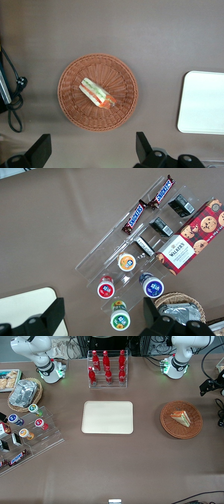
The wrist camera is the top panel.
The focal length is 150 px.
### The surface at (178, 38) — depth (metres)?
Roughly 0.567m

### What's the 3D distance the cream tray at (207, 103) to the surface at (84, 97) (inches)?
Roughly 20.1in

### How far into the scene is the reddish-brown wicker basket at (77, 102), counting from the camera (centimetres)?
Roughly 58.1cm

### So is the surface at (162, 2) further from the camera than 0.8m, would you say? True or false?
False

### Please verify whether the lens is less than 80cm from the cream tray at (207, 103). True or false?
True

